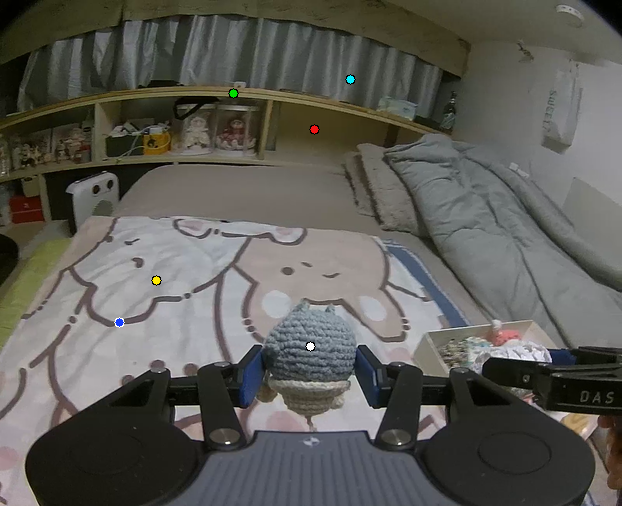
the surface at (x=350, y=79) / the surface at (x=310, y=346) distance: 1459 mm.
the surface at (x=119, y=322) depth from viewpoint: 341 mm.
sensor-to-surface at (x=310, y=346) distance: 131 mm.
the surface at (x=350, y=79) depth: 1152 mm.
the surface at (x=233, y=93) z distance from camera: 875 mm.
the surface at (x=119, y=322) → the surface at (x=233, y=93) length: 922 mm.
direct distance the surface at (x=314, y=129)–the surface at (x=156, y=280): 1127 mm.
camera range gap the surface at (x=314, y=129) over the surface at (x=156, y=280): 813 mm.
